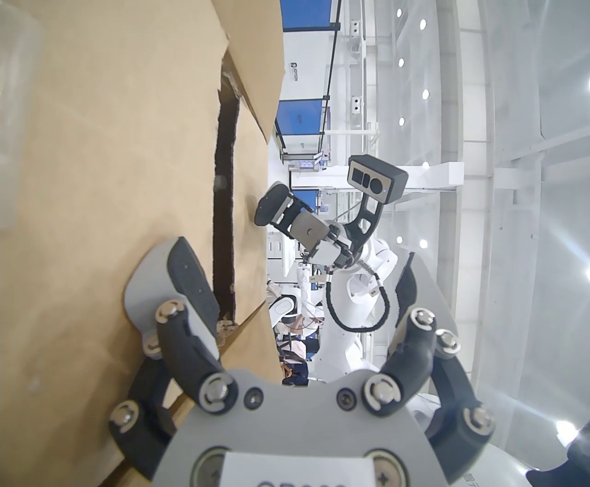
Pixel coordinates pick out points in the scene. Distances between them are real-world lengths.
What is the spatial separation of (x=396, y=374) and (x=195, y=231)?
12.3 cm

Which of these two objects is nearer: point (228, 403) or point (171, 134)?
point (228, 403)

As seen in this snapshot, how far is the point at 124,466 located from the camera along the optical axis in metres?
0.08

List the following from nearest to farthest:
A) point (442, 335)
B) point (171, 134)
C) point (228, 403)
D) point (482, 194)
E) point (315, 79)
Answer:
1. point (228, 403)
2. point (442, 335)
3. point (171, 134)
4. point (315, 79)
5. point (482, 194)

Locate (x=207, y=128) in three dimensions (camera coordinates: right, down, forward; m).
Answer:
(-0.060, -0.073, 0.139)

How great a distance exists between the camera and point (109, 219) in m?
0.07

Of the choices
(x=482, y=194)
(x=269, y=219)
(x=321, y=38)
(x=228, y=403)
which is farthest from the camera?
(x=482, y=194)

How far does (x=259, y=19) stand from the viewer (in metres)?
0.19

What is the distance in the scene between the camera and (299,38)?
2.43 metres

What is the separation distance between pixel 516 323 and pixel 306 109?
220.13 inches

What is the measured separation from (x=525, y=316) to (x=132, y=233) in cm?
575.5

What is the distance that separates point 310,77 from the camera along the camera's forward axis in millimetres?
3062

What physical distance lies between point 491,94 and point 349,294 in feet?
19.88

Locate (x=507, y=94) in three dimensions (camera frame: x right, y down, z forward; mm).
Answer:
(3902, -2810, 3778)

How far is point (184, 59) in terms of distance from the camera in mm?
108

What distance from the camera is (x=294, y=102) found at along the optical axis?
365.0 centimetres

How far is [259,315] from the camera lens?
271 millimetres

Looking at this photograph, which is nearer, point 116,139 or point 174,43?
point 116,139

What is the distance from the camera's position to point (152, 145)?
92mm

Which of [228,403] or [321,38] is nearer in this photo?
[228,403]

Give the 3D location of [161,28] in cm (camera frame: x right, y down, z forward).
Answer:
(-6.1, -9.4, 8.8)

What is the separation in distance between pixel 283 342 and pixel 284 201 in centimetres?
274.3

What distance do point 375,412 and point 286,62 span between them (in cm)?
365.8
